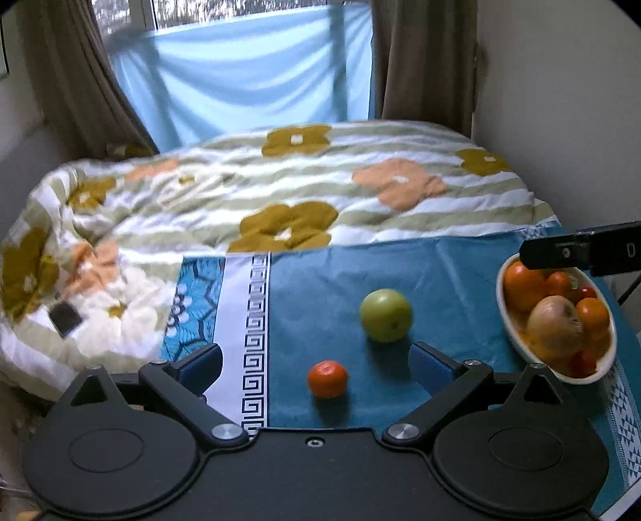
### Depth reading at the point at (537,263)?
0.174 metres, roughly.

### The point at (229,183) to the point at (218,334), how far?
Somewhere around 0.731 metres.

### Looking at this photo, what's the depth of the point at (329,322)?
About 0.328 metres.

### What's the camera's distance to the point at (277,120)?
Looks like 1.393 metres.

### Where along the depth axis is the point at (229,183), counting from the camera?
I'd estimate 0.925 metres.

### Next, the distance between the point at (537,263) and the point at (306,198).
It comes to 0.689 metres.

